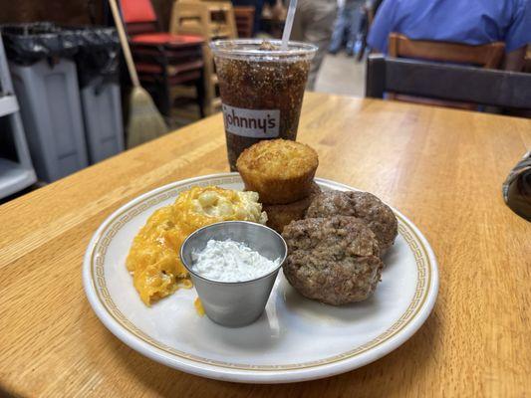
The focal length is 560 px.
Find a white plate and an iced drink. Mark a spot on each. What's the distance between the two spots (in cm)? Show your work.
White plate: at (283, 319), depth ~ 38.0 cm
Iced drink: at (260, 90), depth ~ 49.7 cm
Offset across the image ~ 17.9 cm
Depth offset = 49.7 - 38.0 = 11.7 cm
Total distance = sqrt(offset across the image**2 + depth offset**2) = sqrt(17.9**2 + 11.7**2) = 21.4 cm
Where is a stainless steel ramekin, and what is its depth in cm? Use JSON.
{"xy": [235, 293], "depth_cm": 35.4}
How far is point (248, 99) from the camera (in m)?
0.503
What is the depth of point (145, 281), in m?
0.393
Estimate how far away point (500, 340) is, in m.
0.375
